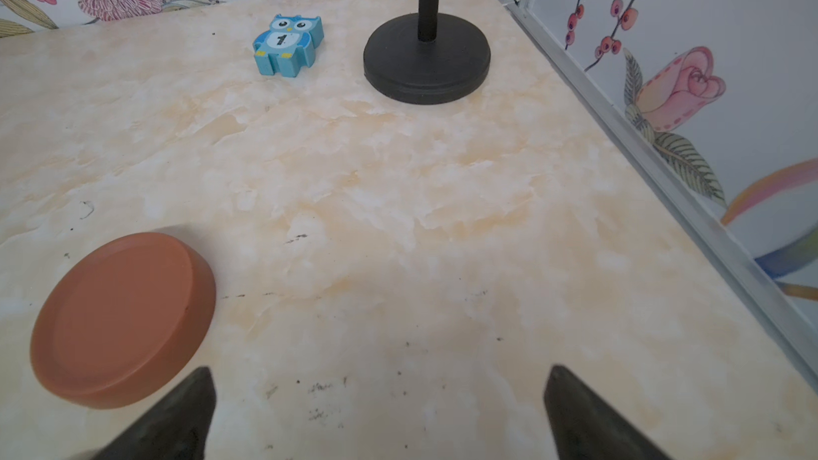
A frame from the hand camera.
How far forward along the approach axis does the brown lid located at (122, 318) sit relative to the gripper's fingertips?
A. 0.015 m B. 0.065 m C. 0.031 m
B
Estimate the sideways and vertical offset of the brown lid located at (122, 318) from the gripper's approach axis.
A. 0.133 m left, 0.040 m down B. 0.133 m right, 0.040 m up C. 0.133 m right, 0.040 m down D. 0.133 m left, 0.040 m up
A
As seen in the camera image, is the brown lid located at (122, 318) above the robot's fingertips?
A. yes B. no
A
